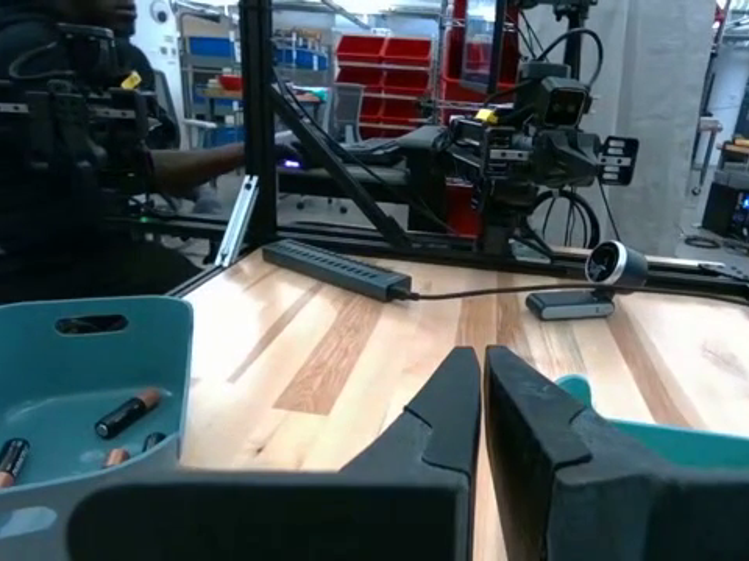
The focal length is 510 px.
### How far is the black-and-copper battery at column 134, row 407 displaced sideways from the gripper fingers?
9.1 inches left

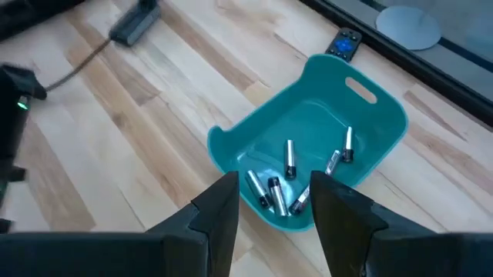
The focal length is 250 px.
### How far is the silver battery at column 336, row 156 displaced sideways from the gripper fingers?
4.0 inches right

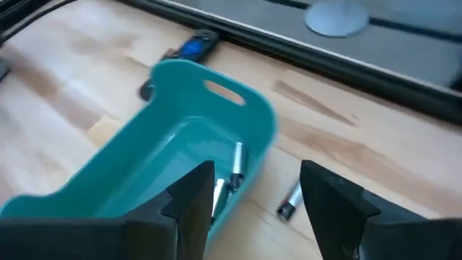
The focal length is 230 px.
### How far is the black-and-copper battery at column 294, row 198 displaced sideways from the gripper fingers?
1.8 inches right

